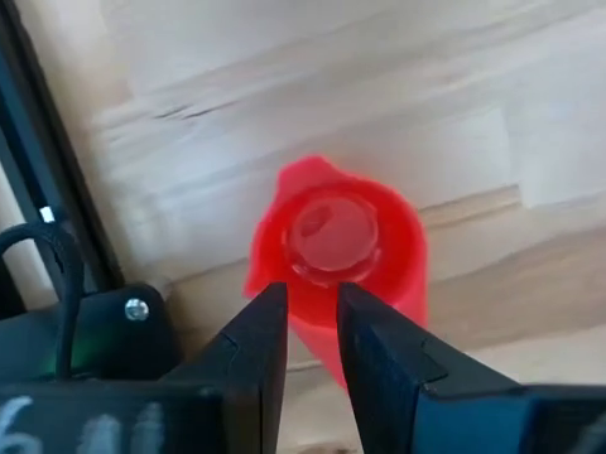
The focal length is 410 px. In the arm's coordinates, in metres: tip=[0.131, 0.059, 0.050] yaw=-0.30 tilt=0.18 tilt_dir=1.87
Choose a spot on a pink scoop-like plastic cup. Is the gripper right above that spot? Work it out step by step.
Pink scoop-like plastic cup: pixel (341, 246)
Spot straight below the gripper: (319, 252)
Error right in the picture ≈ 0.009 m
Error up in the picture ≈ 0.003 m
Picture right, in the arm's axes = (cos(yaw), sin(yaw)) = (cos(-0.30), sin(-0.30)) = (0.955, -0.296)
Picture up, in the arm's axes = (-sin(yaw), cos(yaw)) = (0.296, 0.955)
Move = error right × picture right + error up × picture up = 0.009 × (0.955, -0.296) + 0.003 × (0.296, 0.955) = (0.009, 0.000) m
Target = tip + move = (0.131, 0.059) + (0.009, 0.000) = (0.140, 0.059) m
Length of the move = √(0.009² + 0.000²) = 0.009 m
Lined up (within 0.02 m)? 0.009 < 0.02, so yes
